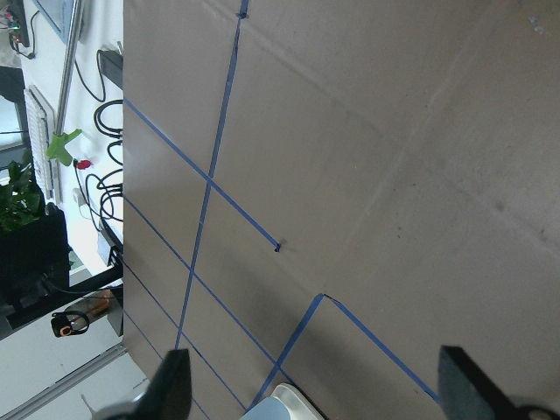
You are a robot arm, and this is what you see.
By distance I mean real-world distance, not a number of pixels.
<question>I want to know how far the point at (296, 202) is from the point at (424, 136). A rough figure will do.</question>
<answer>Just about 19 centimetres.</answer>
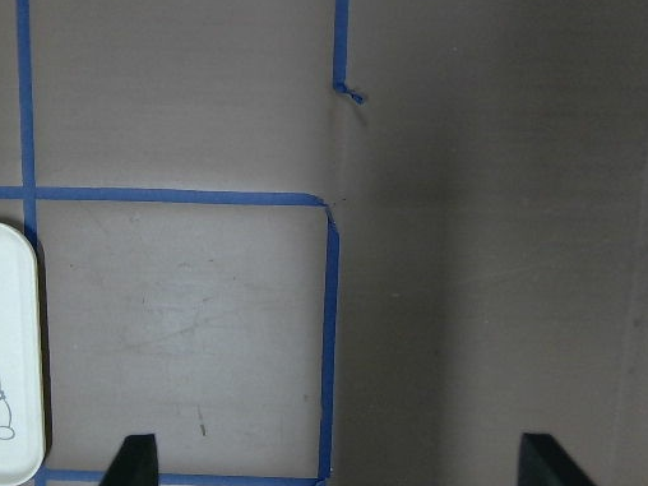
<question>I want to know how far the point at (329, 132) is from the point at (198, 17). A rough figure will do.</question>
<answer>Just about 13 centimetres.</answer>
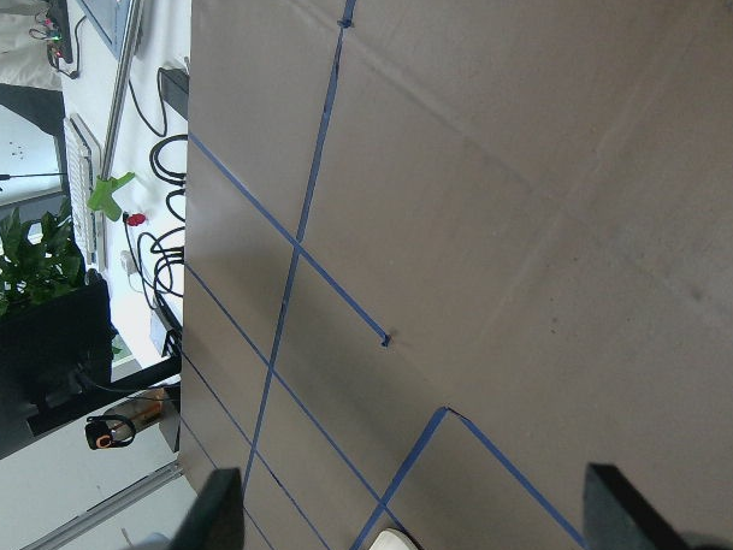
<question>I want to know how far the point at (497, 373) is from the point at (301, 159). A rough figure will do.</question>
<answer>Just about 29 centimetres.</answer>
